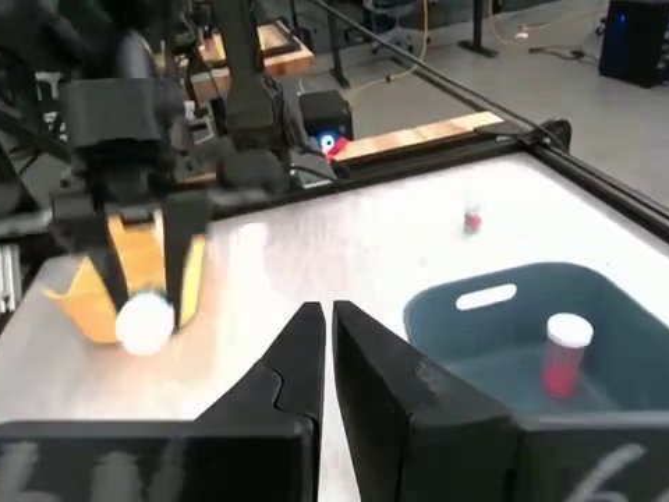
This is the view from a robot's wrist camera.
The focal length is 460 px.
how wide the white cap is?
Roughly 0.031 m.
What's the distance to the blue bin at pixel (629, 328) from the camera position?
Roughly 0.293 m.
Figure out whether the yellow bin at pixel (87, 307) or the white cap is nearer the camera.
The white cap.
